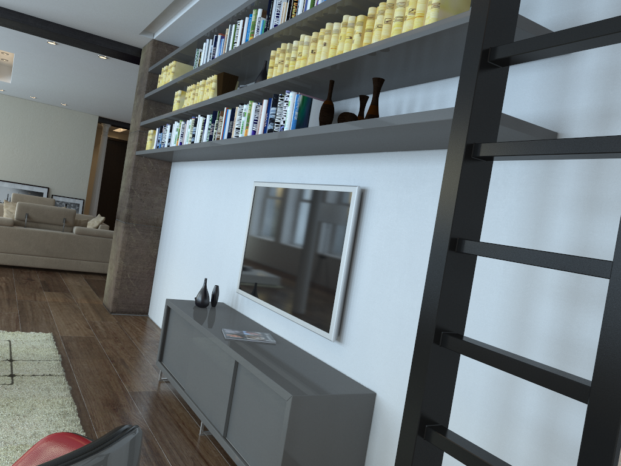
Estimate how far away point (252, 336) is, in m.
3.21
